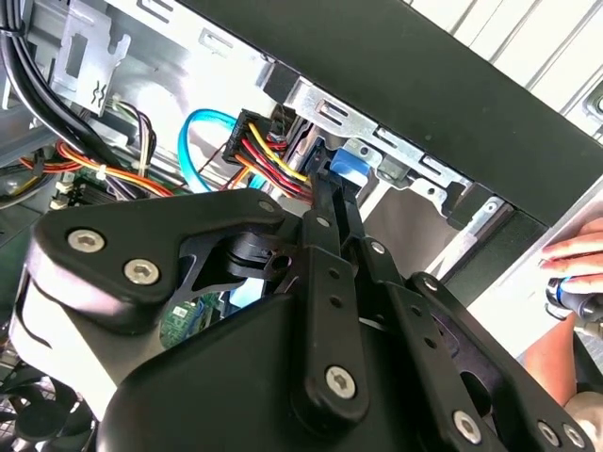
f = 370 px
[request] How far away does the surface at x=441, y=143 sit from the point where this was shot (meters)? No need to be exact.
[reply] 0.14 meters
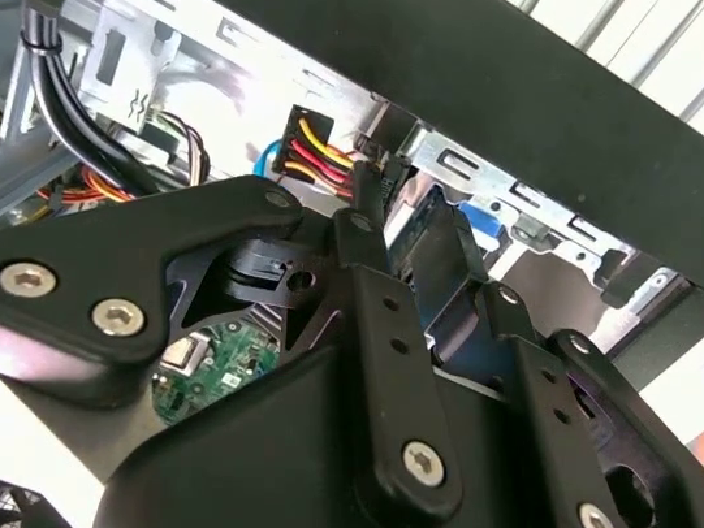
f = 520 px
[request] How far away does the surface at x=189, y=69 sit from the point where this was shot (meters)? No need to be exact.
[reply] 0.30 meters
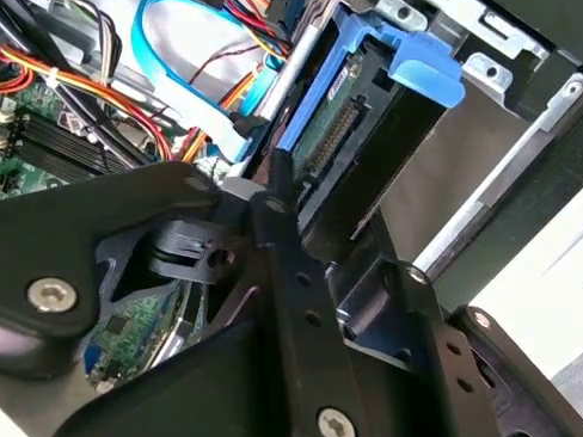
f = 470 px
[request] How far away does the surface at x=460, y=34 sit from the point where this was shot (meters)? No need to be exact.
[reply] 0.15 meters
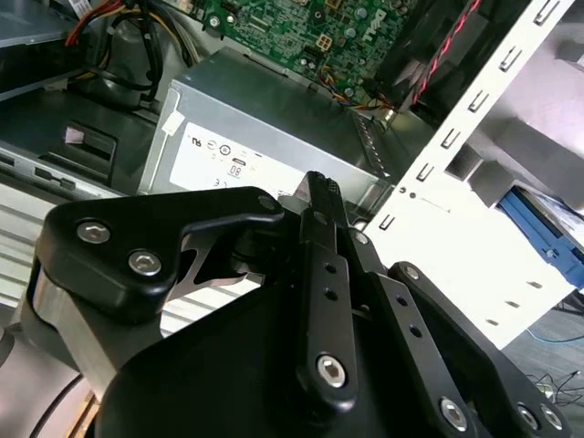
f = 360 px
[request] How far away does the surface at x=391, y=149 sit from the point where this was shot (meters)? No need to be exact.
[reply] 0.27 meters
